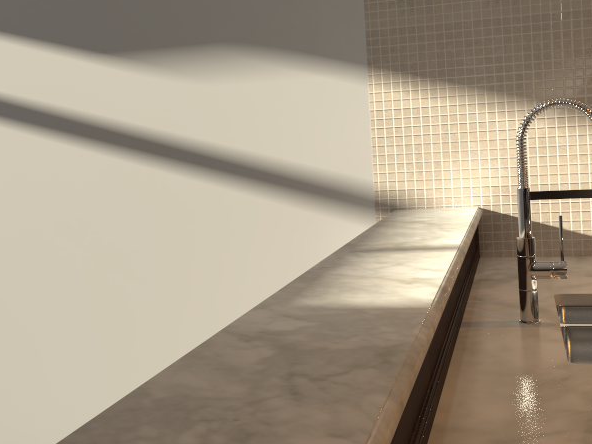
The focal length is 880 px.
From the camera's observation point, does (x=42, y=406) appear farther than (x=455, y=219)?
Yes

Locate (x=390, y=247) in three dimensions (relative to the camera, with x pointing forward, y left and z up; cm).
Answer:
(224, -24, -6)

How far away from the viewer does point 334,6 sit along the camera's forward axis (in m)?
3.30

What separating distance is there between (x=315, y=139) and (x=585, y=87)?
3.20 feet

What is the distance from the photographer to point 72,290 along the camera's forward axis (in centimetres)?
368

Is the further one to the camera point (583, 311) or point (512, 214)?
point (512, 214)

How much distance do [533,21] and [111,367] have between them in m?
2.14

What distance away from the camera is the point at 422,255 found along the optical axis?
6.79 feet

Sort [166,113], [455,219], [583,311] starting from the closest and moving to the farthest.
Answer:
[583,311] → [455,219] → [166,113]

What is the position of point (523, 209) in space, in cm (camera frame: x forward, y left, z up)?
(213, -54, 3)

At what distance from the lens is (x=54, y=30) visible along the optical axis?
3.58 meters

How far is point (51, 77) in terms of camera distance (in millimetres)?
3609

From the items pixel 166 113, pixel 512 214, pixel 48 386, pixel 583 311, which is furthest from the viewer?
pixel 48 386

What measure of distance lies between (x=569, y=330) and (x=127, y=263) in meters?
1.93

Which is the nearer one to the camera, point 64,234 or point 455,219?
point 455,219

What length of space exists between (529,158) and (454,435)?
196 centimetres

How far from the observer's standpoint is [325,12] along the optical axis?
3.31 meters

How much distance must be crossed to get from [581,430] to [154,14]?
2.57 m

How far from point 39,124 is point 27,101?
11 centimetres

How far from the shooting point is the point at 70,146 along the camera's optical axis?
3619 mm

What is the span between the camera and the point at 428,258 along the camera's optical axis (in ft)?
6.61

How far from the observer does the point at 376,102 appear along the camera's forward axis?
330cm

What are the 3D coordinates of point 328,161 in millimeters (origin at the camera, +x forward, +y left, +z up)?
(3367, -122, 231)
